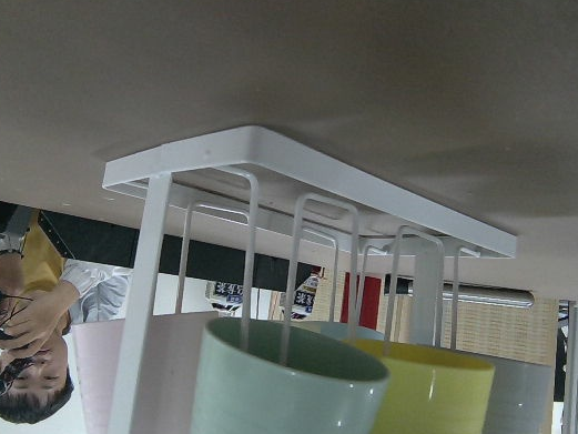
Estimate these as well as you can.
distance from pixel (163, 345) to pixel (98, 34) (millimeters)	151
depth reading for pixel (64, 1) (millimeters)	121
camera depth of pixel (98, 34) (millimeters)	135
